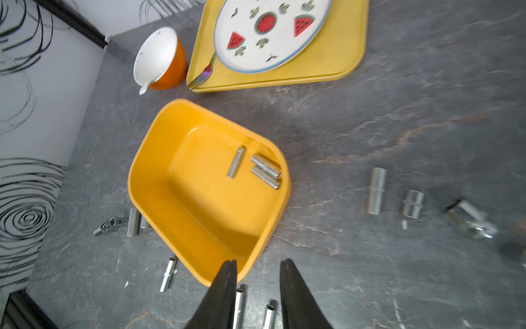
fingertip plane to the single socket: 18.6 centimeters
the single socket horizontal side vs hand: Left
